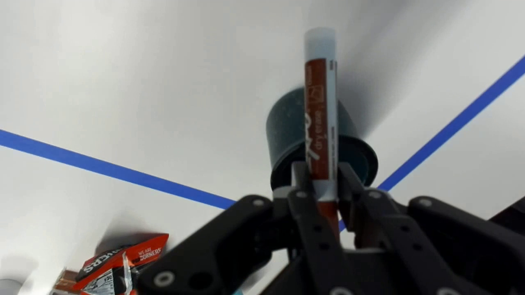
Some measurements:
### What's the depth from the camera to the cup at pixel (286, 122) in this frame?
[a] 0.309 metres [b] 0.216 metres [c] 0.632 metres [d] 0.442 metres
a

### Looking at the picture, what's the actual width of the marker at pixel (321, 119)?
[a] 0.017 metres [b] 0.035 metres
a

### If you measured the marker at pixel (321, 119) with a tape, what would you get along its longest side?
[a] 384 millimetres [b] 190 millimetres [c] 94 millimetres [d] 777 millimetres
c

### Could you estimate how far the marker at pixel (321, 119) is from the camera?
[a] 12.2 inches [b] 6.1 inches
b

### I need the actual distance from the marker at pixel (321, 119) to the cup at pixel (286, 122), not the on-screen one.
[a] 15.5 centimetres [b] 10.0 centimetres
a

